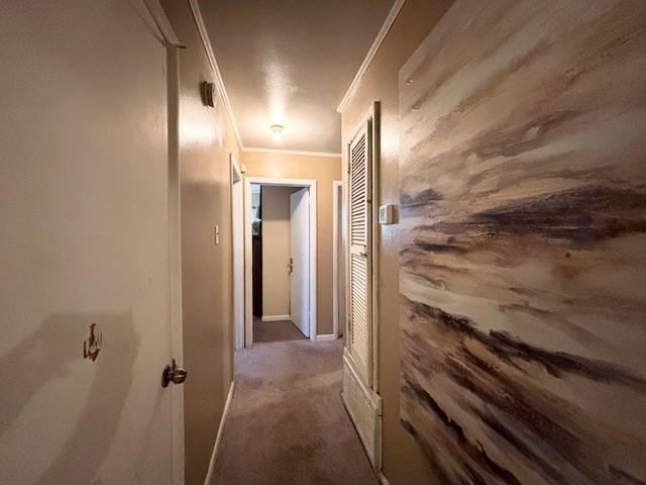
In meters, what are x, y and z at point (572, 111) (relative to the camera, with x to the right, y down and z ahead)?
(0.46, -0.24, 0.57)

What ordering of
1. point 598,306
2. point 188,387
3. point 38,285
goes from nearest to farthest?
point 38,285
point 598,306
point 188,387

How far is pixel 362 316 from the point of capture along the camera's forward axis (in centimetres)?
193

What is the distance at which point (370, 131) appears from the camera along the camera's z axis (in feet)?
5.61

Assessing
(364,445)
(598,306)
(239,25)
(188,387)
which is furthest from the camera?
(364,445)

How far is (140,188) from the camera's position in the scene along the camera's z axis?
78 centimetres

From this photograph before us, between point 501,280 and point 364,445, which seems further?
point 364,445

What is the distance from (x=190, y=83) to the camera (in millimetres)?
1274

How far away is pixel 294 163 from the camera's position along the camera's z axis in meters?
3.66

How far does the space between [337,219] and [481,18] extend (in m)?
2.98

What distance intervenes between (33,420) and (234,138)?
272cm

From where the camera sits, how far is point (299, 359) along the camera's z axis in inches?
128

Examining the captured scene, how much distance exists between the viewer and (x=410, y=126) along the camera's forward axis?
4.00 feet

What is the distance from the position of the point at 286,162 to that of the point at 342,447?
9.43 ft

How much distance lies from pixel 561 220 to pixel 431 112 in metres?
0.62

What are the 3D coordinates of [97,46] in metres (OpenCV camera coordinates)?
(-0.43, -0.37, 0.58)

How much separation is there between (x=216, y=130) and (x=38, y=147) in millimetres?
1587

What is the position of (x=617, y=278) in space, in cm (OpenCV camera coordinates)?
(49, 6, 51)

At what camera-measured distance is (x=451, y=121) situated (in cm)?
95

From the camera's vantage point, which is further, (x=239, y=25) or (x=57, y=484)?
(x=239, y=25)

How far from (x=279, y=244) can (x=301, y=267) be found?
0.82 meters

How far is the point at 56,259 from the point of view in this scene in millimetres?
474

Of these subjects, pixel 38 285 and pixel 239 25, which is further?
pixel 239 25
